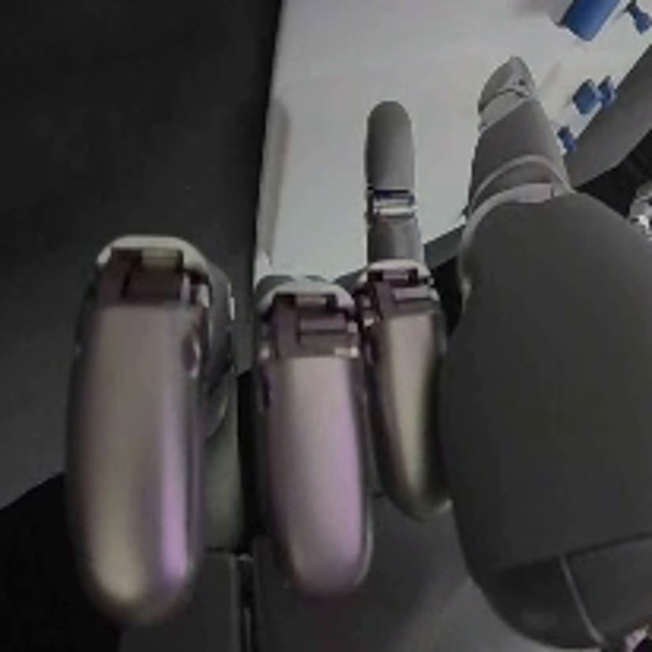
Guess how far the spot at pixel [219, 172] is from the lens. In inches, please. 8.1 in.
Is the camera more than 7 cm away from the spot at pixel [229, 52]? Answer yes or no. Yes.
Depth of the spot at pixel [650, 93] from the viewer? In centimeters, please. 44.4 cm.
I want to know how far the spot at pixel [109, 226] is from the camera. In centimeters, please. 19.5 cm.
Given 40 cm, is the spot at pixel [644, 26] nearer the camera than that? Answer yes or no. Yes.
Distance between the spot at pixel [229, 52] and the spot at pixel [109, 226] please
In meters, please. 0.090 m.
